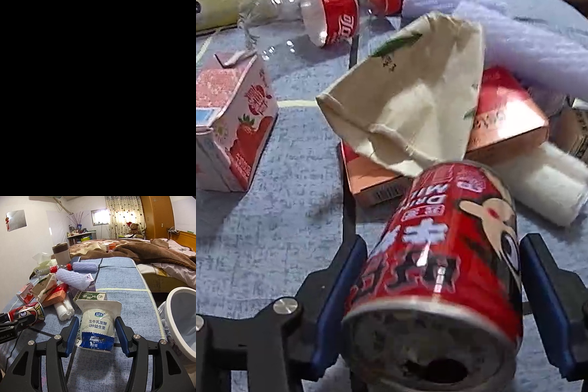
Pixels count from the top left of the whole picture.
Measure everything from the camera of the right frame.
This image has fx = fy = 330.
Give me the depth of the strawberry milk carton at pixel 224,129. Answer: ~142 mm
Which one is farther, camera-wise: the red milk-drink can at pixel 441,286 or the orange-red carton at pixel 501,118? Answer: the orange-red carton
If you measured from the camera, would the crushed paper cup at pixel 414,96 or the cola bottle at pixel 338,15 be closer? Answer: the crushed paper cup
